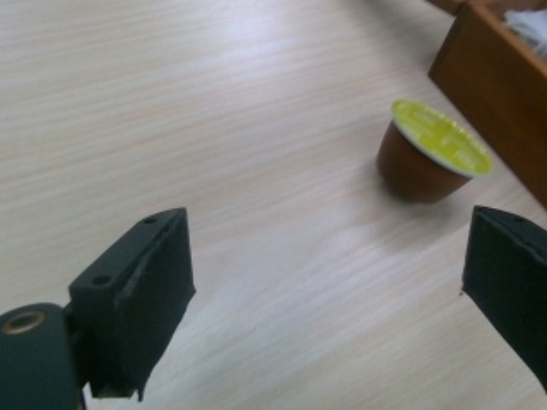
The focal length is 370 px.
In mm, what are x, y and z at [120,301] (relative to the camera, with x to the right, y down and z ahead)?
(-26, 17, 65)

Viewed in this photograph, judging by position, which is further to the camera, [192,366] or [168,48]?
[168,48]

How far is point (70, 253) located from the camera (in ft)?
0.539

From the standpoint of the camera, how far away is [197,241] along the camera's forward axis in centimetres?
17.0

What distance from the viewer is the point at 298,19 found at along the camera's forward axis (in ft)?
0.831

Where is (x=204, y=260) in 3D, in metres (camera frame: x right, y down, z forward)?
(-0.030, 0.025, 0.166)

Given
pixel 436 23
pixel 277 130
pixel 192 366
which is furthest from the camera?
pixel 436 23

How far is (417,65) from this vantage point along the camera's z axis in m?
0.238

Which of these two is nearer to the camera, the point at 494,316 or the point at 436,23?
the point at 494,316

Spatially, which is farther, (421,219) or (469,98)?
(469,98)

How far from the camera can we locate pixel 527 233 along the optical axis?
77 mm

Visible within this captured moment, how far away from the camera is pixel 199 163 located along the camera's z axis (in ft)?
0.626

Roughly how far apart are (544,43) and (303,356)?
0.195m

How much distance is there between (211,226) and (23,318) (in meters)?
0.111

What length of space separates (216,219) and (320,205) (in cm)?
5.1

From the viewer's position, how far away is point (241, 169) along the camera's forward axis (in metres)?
0.191

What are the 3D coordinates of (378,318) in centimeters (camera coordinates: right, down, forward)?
(4.5, 4.9, 15.8)

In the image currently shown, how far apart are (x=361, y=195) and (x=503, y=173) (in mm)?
85

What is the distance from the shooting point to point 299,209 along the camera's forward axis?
0.181 metres

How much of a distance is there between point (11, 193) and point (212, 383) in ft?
0.416

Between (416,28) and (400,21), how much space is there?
0.012m

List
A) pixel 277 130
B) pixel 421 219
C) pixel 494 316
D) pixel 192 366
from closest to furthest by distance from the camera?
pixel 494 316 < pixel 192 366 < pixel 421 219 < pixel 277 130

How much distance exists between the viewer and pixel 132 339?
0.223 feet
